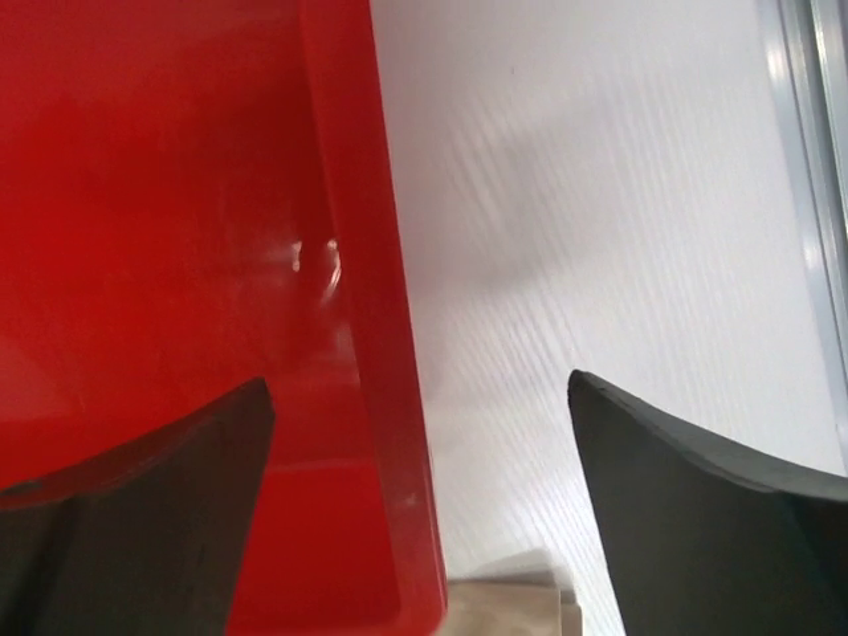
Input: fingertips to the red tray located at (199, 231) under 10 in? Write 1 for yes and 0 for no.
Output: 1
